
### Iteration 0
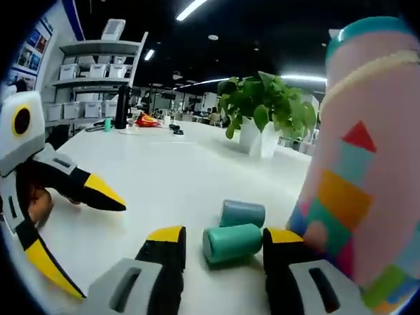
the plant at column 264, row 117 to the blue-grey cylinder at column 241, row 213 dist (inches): 12.3
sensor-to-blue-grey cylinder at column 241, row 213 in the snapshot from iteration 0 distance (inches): 5.5

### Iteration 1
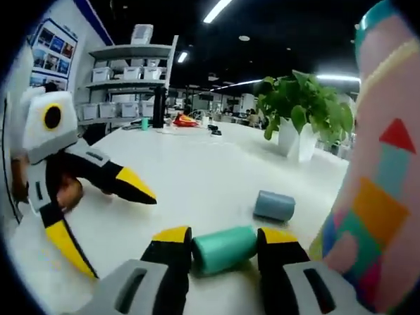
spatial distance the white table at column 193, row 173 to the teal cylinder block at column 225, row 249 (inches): 7.1
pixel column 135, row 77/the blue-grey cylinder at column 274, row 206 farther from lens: pixel column 135, row 77
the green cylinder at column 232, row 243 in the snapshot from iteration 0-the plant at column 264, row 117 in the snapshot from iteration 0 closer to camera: green cylinder
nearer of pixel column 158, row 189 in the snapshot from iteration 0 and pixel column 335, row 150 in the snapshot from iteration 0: pixel column 335, row 150 in the snapshot from iteration 0
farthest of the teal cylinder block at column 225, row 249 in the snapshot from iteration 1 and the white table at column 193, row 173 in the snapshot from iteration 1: white table
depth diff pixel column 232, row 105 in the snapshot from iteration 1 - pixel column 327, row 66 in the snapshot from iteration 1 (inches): 148.5
